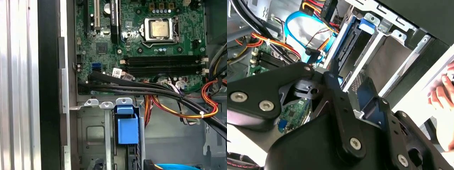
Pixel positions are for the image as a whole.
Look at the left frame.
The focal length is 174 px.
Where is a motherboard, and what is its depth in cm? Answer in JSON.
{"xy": [105, 48], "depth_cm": 32.1}
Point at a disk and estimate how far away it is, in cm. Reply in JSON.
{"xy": [127, 124], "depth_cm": 17.9}
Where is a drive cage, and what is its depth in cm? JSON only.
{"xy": [91, 139], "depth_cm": 33.1}
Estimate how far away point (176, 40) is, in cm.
32.1
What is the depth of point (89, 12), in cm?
31.9
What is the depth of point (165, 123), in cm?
33.6
